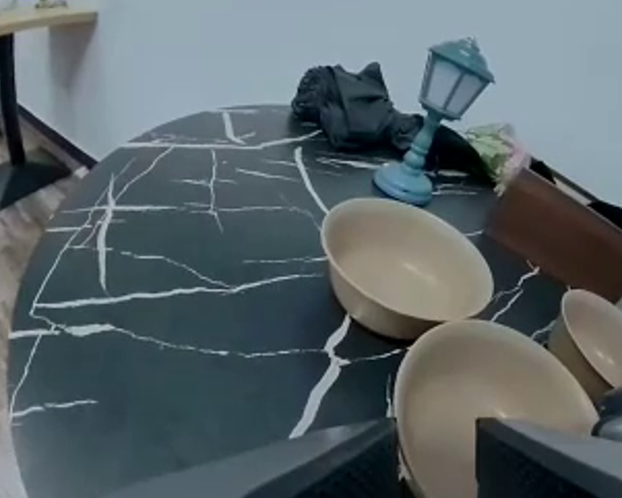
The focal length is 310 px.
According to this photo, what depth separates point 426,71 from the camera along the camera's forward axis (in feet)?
0.926

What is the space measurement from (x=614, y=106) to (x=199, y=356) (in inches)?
30.52

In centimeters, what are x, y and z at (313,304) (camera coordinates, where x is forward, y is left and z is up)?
(20.5, -0.1, -3.6)

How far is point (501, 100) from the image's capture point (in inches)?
21.04

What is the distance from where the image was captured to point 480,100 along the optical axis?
55.9cm

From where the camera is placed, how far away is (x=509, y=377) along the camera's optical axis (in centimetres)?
13.8

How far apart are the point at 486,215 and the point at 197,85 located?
3.013 ft

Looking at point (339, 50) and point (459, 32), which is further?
point (339, 50)

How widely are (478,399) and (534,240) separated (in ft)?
0.811

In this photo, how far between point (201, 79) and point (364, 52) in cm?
51.4

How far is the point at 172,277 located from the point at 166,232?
0.045 metres

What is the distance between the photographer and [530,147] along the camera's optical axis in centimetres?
53.8

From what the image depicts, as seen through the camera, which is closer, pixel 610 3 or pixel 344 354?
pixel 344 354

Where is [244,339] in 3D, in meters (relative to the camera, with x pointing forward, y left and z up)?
(0.178, 0.038, -0.050)

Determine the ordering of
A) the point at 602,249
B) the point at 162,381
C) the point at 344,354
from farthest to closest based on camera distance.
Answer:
the point at 602,249 > the point at 344,354 > the point at 162,381

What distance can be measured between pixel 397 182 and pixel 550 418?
28.6 cm

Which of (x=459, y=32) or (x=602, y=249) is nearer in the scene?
(x=602, y=249)

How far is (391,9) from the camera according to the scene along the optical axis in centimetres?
57.6

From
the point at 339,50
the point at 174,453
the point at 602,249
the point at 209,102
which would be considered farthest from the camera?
the point at 209,102

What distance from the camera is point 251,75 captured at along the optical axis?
824mm

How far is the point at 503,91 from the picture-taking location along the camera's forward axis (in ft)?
1.723

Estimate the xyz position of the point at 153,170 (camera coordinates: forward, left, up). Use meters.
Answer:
(0.294, 0.145, 0.070)

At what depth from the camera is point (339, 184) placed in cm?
34.3
